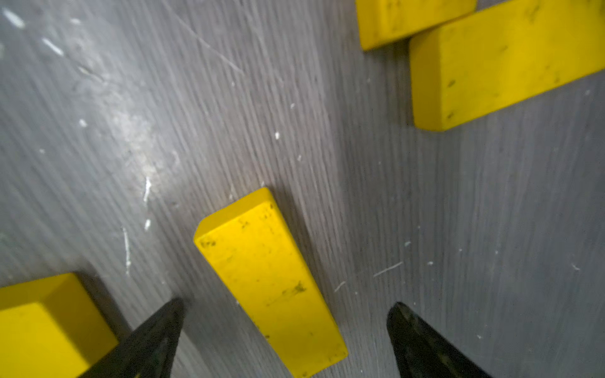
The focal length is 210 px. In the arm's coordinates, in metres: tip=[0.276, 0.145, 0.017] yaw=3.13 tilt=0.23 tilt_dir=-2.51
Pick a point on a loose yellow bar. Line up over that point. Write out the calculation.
Loose yellow bar: at (272, 281)
Spot straight below the gripper: (296, 310)
Error right in the image ≈ -0.011 m
Error up in the image ≈ 0.026 m
Image right, in the arm's axes = (cos(yaw), sin(yaw)) = (cos(3.13), sin(3.13)) = (-1.000, 0.012)
Image up, in the arm's axes = (-sin(yaw), cos(yaw)) = (-0.012, -1.000)
Move = error right × image right + error up × image up = -0.011 × (-1.000, 0.012) + 0.026 × (-0.012, -1.000) = (0.011, -0.026) m
New position = tip + move = (0.276, 0.145) + (0.011, -0.026) = (0.287, 0.119) m
Length of the move = √(0.011² + (-0.026)²) = 0.028 m
Lined up before the move (within 0.02 m)? 0.028 ≥ 0.02, so no
